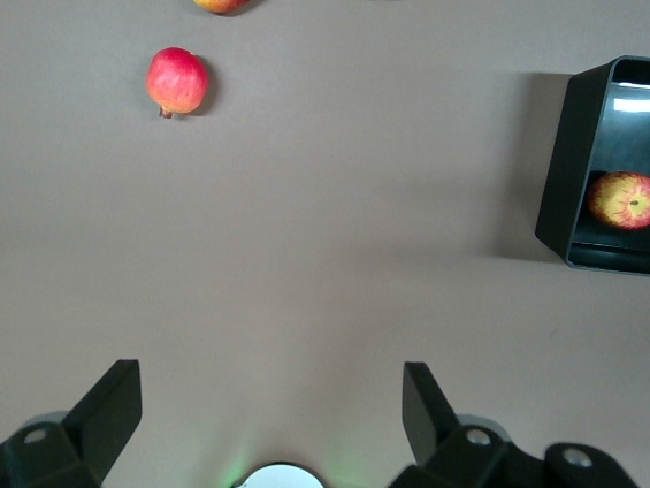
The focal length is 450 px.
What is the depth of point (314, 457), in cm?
71.9
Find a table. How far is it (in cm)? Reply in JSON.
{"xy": [274, 402], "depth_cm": 70.2}
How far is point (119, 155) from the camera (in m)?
0.631
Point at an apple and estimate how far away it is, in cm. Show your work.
Pixel: (626, 198)
Edges: (625, 172), (625, 229)
Apparent size = 229 - 172 = 57 px
Physical size ≈ 7.2 cm
Distance from the camera = focal length * physical size / apparent size = 450 * 7.2 / 57 = 56.8 cm
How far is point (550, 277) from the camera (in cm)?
63.5
